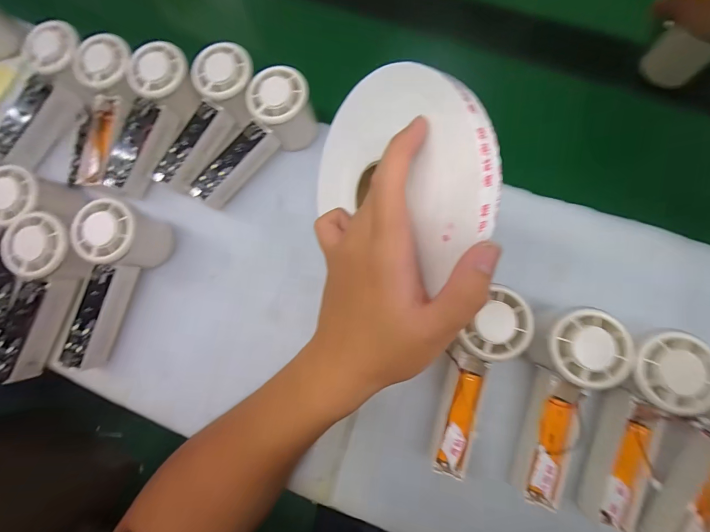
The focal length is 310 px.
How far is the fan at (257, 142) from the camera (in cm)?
30.7
